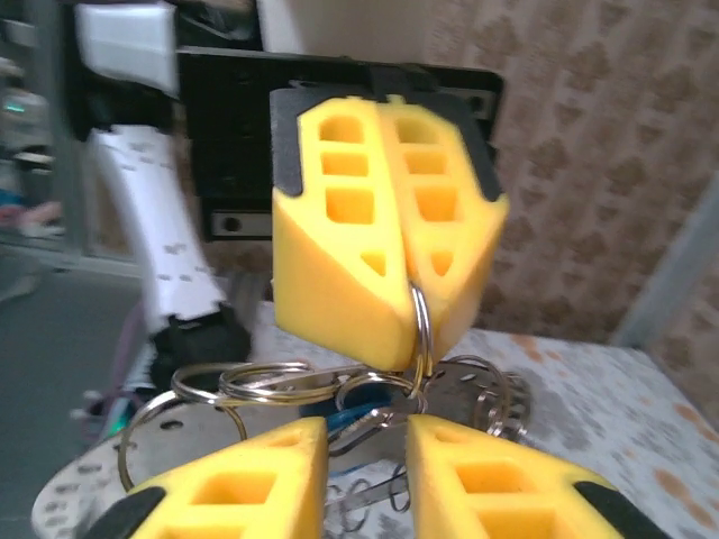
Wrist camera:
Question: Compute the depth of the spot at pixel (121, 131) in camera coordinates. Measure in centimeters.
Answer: Roughly 40.9 cm.

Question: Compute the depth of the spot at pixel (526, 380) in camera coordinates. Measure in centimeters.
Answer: Roughly 66.2 cm.

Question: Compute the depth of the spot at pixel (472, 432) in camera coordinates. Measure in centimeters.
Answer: Roughly 8.0 cm.

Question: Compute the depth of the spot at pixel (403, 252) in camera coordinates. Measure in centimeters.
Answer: Roughly 8.5 cm.

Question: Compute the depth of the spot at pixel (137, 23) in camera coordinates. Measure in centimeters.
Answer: Roughly 31.4 cm.

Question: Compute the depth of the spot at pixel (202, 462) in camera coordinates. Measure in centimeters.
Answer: Roughly 7.2 cm.

